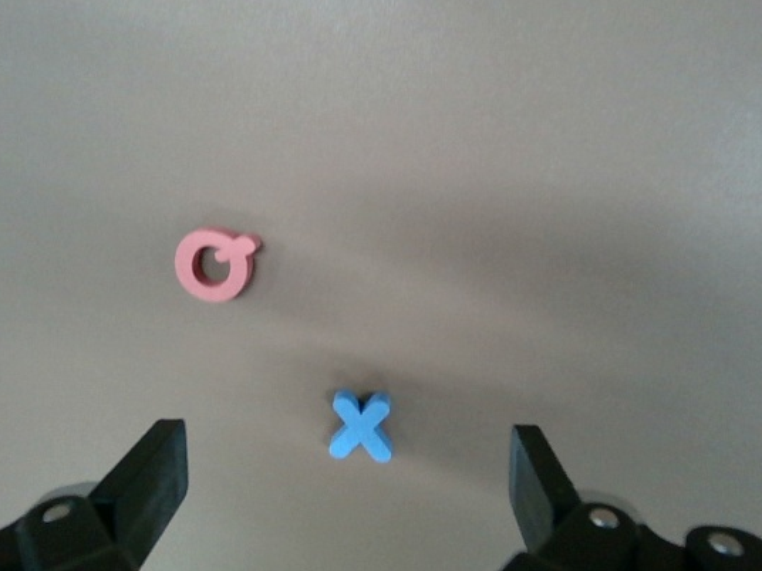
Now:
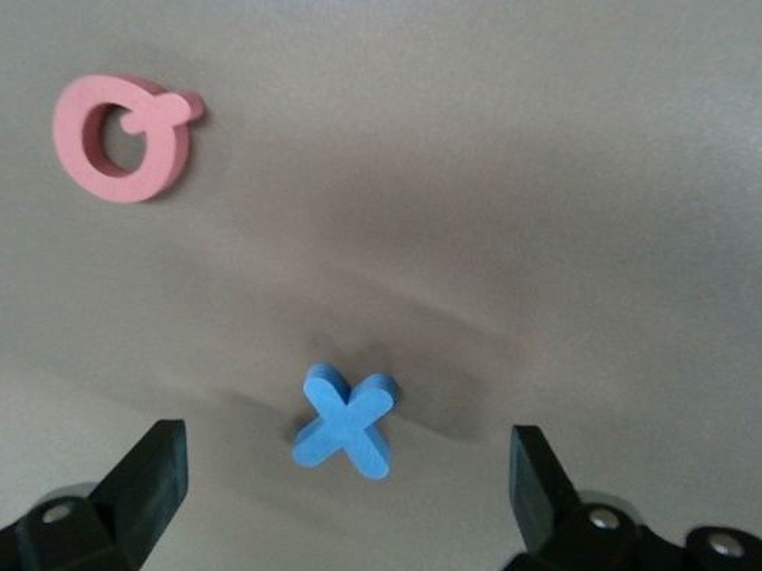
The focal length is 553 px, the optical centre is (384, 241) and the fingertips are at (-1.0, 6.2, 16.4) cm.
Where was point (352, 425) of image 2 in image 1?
[365, 427]
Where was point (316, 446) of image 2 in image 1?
[343, 443]
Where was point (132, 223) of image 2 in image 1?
[220, 312]
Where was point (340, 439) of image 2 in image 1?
[358, 437]
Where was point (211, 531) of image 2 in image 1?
[259, 507]
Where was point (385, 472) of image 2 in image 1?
[389, 457]
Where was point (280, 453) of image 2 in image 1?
[320, 452]
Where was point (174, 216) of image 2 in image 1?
[246, 307]
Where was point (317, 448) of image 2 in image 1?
[344, 444]
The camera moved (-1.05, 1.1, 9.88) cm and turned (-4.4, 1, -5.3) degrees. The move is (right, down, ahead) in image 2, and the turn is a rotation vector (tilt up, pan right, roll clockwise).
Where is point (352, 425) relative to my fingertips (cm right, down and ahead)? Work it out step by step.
Same point in image 1: (365, 427)
Lens distortion: small
With the camera's turn undone = (365, 427) rotated by (4.4, -1, 5.3) degrees = (341, 378)
Shift in y = 378 - 425 = -47 px
Pixels from centre = 378 - 241 = 137 px
Depth = (focal length * move down - pixels from centre * move ahead) / shift = (553 * 1.1 - 137 * 9.88) / (-47) = (608.3 - 1353.56) / (-47) = -745.26 / (-47) = 15.9 cm
Right of the camera = (x - centre x) * depth / focal length = (352 - 384) * 15.9 / 553 = -0.9 cm
Down from the camera = (y - centre y) * depth / focal length = (425 - 241) * 15.9 / 553 = 5.3 cm
Offset = (right, down, depth) - fingertips = (-0.9, 5.3, 15.9) - (-1.0, 6.2, 16.4) = (0.1, -0.9, -0.5) cm
Between the fingers? yes
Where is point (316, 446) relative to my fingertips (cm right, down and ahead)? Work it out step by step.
Same point in image 1: (343, 443)
Lens distortion: small
With the camera's turn undone = (343, 443) rotated by (4.4, -1, 5.3) degrees = (318, 392)
Shift in y = 392 - 446 = -54 px
Pixels from centre = 392 - 241 = 151 px
Depth = (focal length * move down - pixels from centre * move ahead) / shift = (553 * 1.1 - 151 * 9.88) / (-54) = (608.3 - 1491.88) / (-54) = -883.58 / (-54) = 16.4 cm
Right of the camera = (x - centre x) * depth / focal length = (316 - 384) * 16.4 / 553 = -2.0 cm
Down from the camera = (y - centre y) * depth / focal length = (446 - 241) * 16.4 / 553 = 6.1 cm
Offset = (right, down, depth) - fingertips = (-2.0, 6.1, 16.4) - (-1.0, 6.2, 16.4) = (-1.0, -0.1, 0.0) cm
Between the fingers? yes
